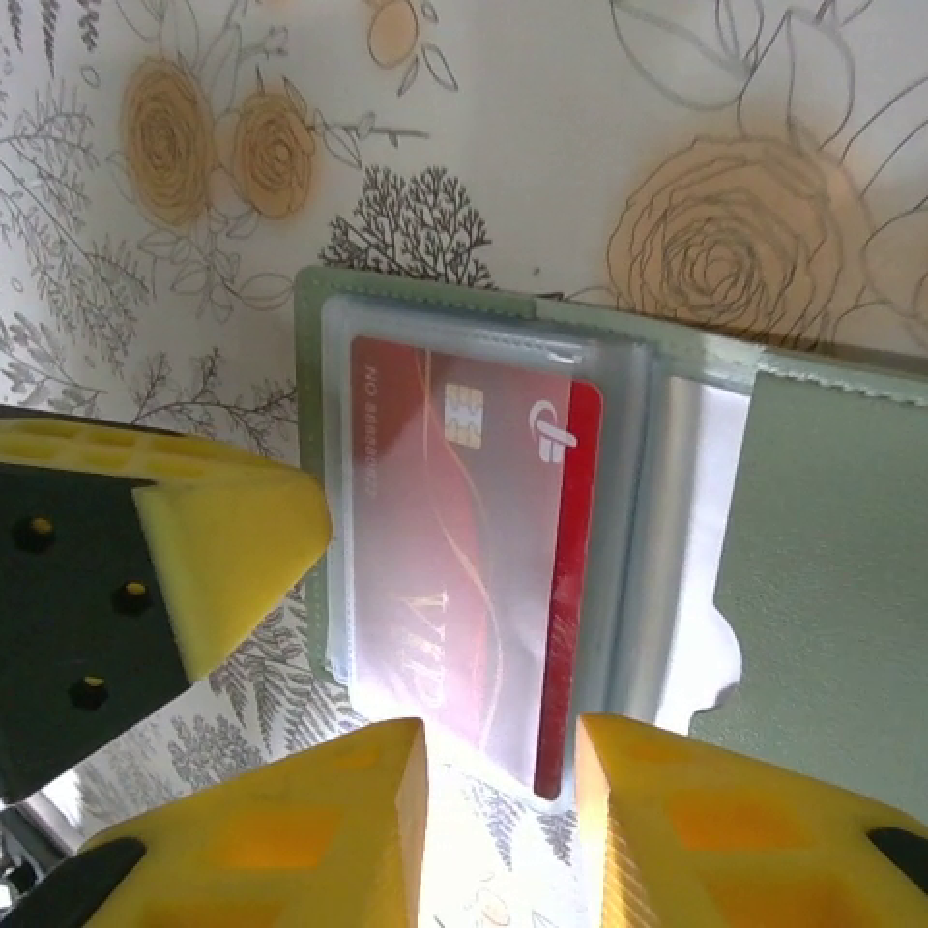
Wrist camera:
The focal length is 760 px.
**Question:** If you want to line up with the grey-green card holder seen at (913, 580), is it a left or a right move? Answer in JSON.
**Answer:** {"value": "right"}

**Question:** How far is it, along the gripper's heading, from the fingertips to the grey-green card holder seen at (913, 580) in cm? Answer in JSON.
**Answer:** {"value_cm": 1.9}

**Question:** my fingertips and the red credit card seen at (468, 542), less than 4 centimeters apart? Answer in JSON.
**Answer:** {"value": false}

